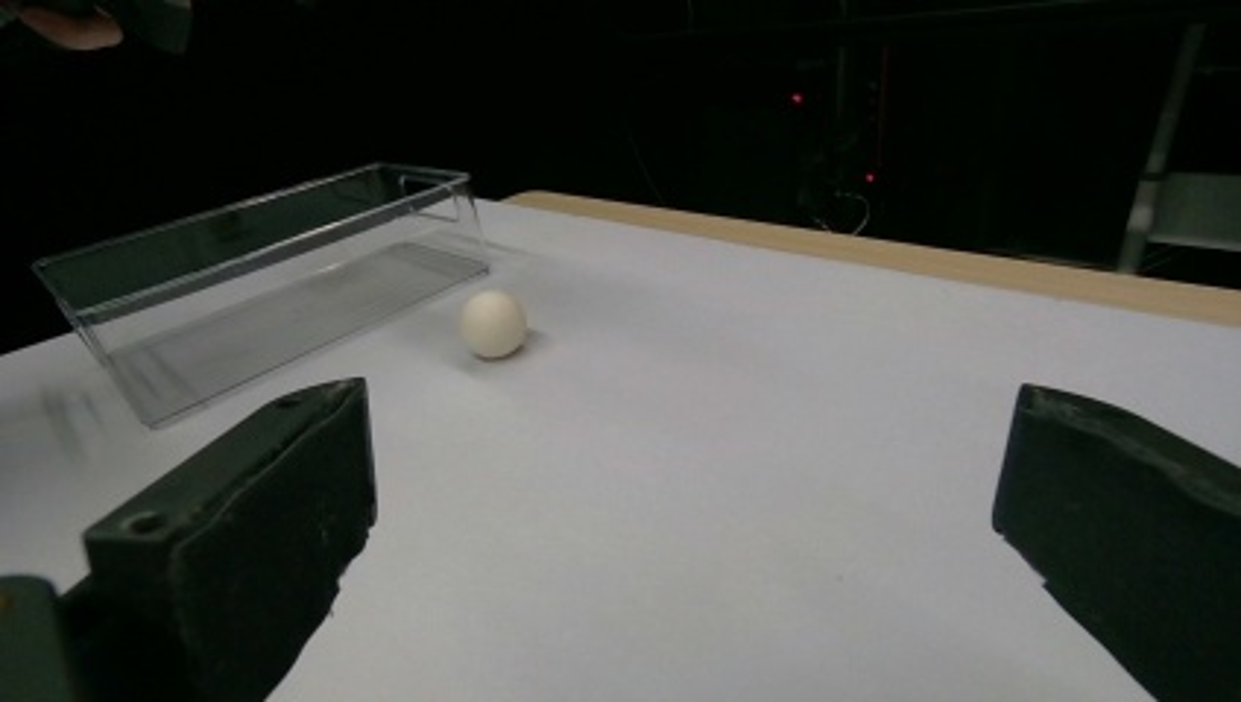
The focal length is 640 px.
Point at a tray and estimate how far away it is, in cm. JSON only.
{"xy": [250, 223], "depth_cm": 51.3}
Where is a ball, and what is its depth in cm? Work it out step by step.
Pixel: (493, 323)
Edges: (494, 291), (494, 358)
Apparent span = 358 − 291 = 67 px
Physical span ≈ 3.9 cm
Distance from the camera = focal length × physical span / apparent span = 640 × 3.9 / 67 = 37.3 cm
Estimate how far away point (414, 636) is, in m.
0.219
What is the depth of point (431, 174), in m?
0.501
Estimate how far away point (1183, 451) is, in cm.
6.8
